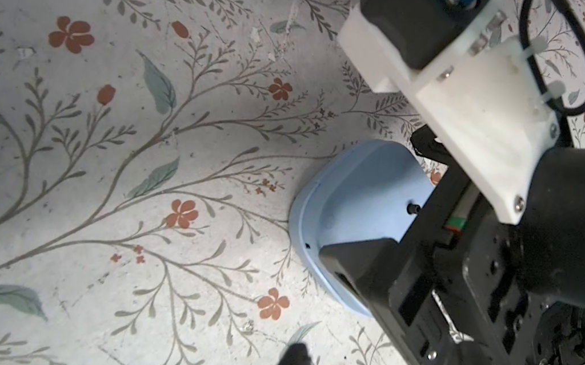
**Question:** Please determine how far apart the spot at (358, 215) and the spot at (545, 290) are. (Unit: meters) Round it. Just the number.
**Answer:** 0.12

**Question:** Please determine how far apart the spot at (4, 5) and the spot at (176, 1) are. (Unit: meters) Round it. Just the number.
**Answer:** 0.07

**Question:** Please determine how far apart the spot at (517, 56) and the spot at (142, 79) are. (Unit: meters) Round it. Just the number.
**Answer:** 0.18

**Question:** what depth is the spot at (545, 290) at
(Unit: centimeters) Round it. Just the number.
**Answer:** 13

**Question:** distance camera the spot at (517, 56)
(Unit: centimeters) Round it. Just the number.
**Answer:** 11

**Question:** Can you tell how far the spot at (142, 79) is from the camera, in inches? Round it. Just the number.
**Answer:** 8

